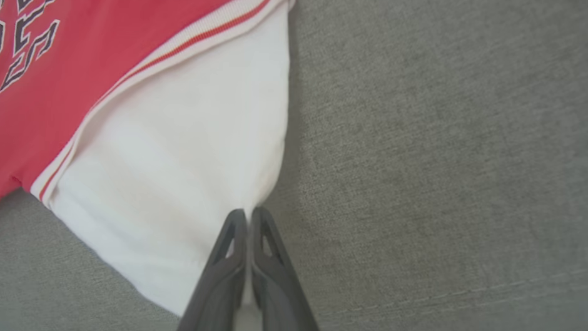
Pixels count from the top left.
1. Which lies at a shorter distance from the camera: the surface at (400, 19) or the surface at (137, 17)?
the surface at (400, 19)
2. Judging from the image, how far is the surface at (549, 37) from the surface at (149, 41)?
16.0 centimetres
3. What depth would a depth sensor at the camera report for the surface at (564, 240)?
10.8 centimetres
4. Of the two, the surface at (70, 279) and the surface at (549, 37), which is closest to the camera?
the surface at (549, 37)
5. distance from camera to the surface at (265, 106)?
13.3 centimetres
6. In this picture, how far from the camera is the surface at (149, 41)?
15.4 centimetres
